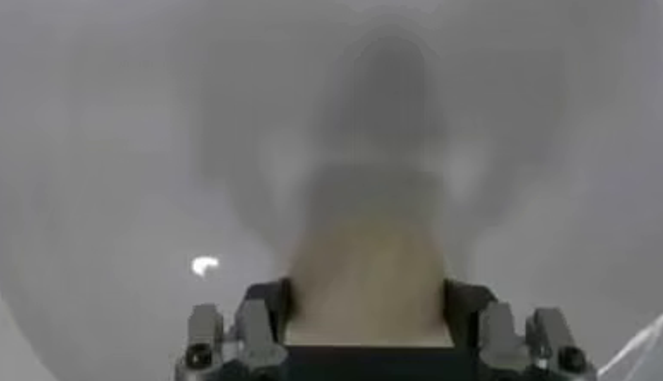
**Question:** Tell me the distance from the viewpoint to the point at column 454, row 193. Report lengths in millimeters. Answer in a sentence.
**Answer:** The point at column 454, row 193 lies at roughly 255 mm from the camera.

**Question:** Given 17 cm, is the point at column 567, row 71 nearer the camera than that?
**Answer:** no

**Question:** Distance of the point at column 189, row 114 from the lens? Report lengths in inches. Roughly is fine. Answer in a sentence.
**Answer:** The z-distance from the camera to the point at column 189, row 114 is 10 in.

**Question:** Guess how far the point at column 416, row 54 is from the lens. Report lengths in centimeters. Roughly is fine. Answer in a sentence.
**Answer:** The range from the camera to the point at column 416, row 54 is 25 cm.

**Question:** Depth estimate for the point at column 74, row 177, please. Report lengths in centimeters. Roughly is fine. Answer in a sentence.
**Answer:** The camera is separated from the point at column 74, row 177 by 24 cm.

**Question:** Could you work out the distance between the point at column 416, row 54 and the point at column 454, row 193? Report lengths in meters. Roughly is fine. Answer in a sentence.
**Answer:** distance from the point at column 416, row 54 to the point at column 454, row 193 is roughly 0.06 m

